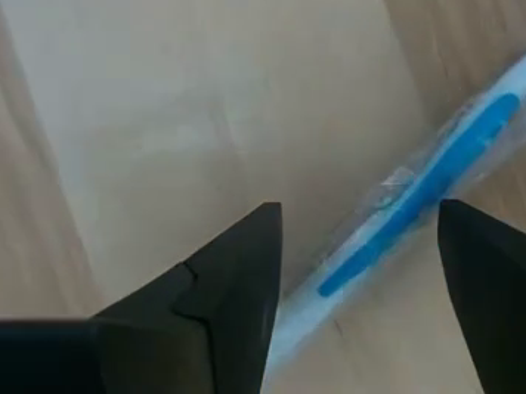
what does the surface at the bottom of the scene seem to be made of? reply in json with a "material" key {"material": "wood or something wood-look"}
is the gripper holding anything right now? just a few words doesn't look like it
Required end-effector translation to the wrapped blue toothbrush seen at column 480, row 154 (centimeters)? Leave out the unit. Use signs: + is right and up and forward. (2.6, 1.5, 0.3)
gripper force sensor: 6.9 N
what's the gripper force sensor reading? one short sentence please the gripper force sensor reads 6.9 N.
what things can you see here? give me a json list ["blue and white toothbrush-like item in clear wrapping", "dark gripper fingers", "wood-look surface"]
